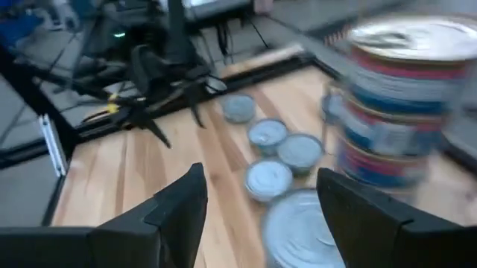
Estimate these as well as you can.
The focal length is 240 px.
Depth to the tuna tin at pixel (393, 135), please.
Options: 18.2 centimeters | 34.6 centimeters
18.2 centimeters
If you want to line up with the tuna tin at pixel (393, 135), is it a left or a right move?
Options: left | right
right
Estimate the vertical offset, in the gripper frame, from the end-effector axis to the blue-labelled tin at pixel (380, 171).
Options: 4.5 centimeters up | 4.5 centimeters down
4.5 centimeters down
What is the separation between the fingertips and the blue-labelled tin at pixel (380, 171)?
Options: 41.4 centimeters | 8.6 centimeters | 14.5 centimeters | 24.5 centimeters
14.5 centimeters
